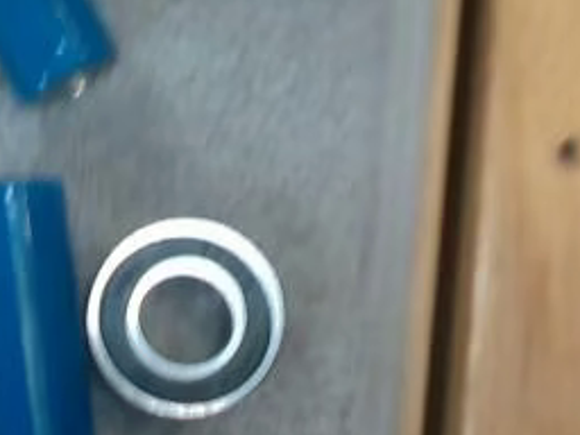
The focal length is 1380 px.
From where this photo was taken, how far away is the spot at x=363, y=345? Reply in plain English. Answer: About 0.226 meters from the camera.
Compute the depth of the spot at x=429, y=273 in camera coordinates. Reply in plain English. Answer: Its depth is about 0.231 meters.
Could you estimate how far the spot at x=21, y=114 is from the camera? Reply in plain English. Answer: That's 0.219 meters.
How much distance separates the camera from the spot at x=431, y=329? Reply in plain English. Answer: Around 0.231 meters.
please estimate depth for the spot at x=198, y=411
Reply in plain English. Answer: The depth is 0.215 meters.
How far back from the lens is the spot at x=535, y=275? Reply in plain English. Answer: I'd say 0.233 meters.
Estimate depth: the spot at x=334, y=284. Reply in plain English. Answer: Estimated at 0.226 meters.
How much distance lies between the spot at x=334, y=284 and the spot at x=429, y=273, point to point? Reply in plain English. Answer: Looks like 0.017 meters.
